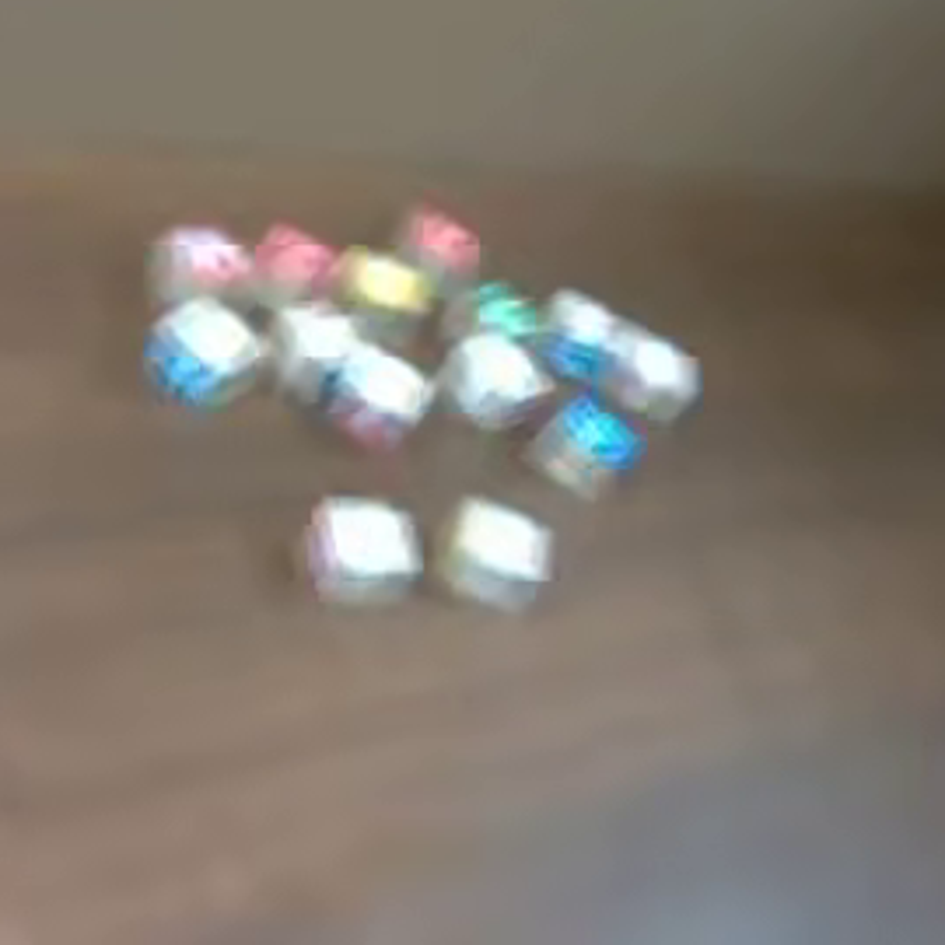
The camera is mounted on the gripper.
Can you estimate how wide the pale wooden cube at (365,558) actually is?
49 mm.

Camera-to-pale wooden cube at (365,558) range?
468 mm.

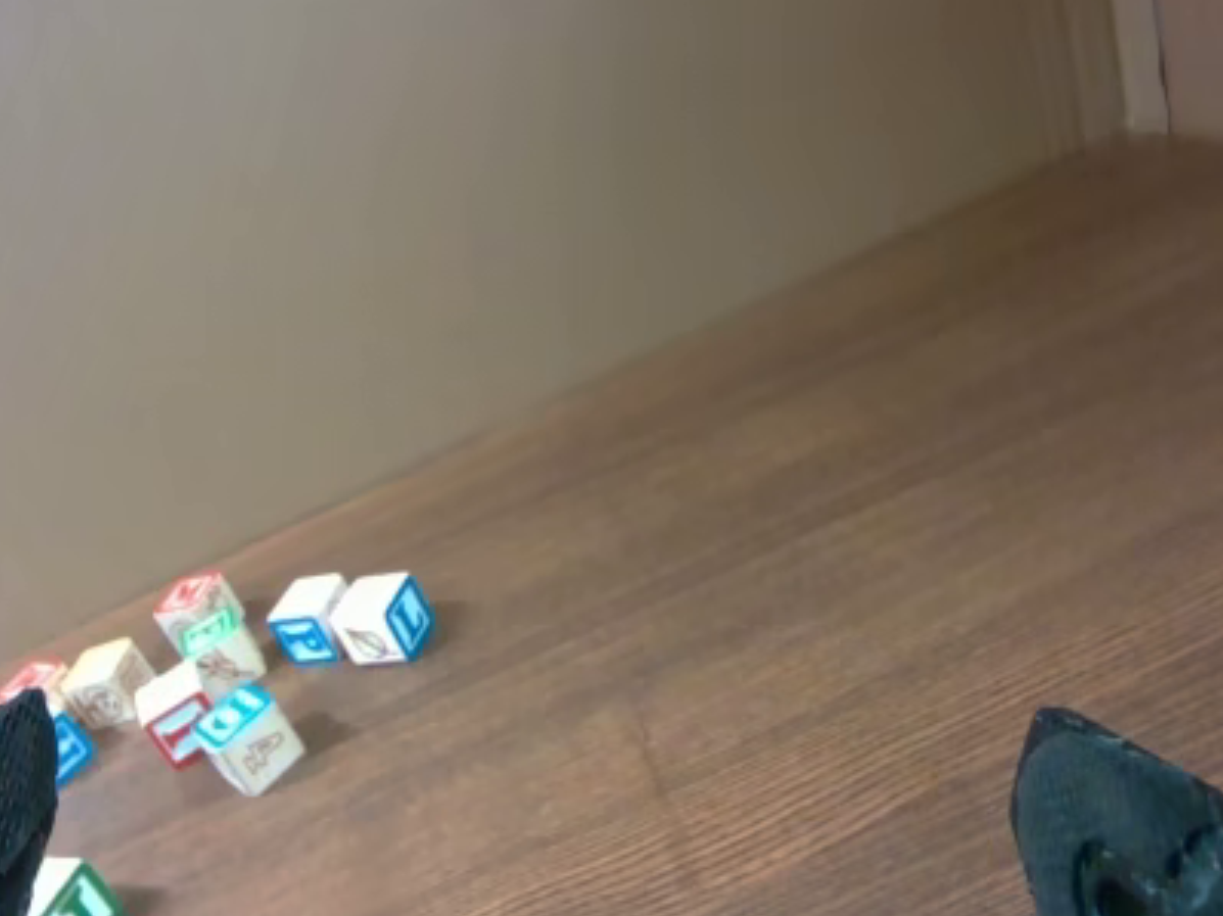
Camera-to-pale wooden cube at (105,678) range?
498 mm.

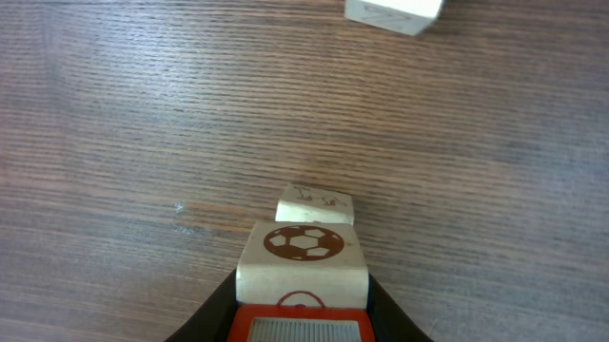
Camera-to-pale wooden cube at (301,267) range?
75 mm.

